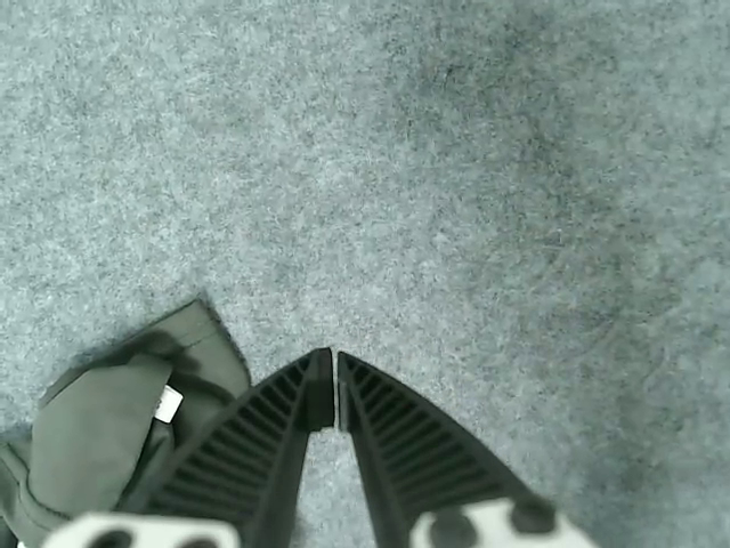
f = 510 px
farther from viewpoint the surface at 696,30 vs the surface at 126,313 - the surface at 126,313
the surface at 204,26 depth estimate - 9.4 inches
camera range to the surface at 581,498 - 10.0 inches
d(the surface at 696,30, the surface at 624,517) - 8.9 inches
the surface at 624,517 camera distance - 10.0 inches
sensor-to-surface at 230,30 distance - 9.3 inches
sensor-to-surface at 33,45 distance - 9.7 inches
